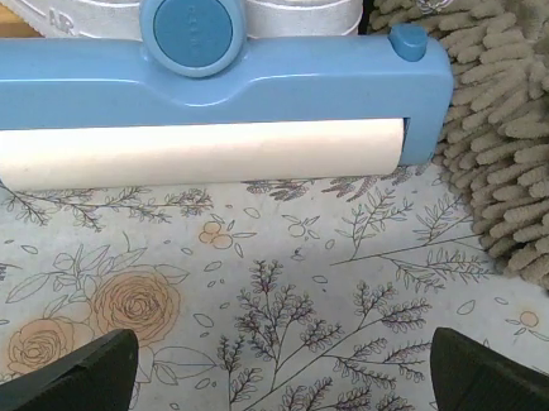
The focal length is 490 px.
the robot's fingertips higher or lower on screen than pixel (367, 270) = Lower
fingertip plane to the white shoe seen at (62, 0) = 15 cm
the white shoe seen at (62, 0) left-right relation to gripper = Left
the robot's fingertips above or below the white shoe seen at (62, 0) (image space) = Below
